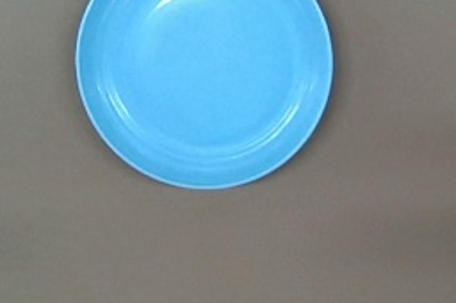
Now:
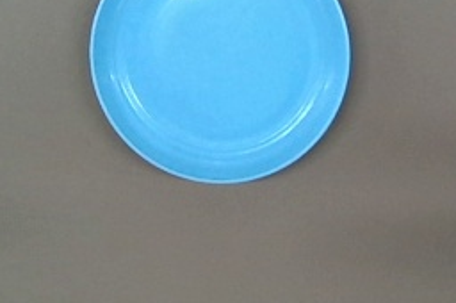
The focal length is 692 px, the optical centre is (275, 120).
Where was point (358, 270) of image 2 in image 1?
[354, 268]
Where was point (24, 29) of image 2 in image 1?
[10, 47]
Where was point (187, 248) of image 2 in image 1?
[183, 255]
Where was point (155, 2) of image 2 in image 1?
[138, 14]
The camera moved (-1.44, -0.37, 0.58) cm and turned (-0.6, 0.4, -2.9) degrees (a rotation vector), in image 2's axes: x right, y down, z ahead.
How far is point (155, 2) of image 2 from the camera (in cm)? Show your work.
Same point in image 1: (138, 14)
Lens distortion: small
Without the rotation = (138, 14) rotated by (0.6, -0.4, 2.9) degrees = (138, -1)
Disparity in x = 138 - 155 = -17 px
Pixels from centre = 138 - 275 = -137 px
Depth = (focal length * move right - pixels from centre * move ahead) / disparity = (692 * (-1.44) - (-137) * 0.58) / (-17) = (-996.48 - (-79.46)) / (-17) = -917.02 / (-17) = 53.9 cm
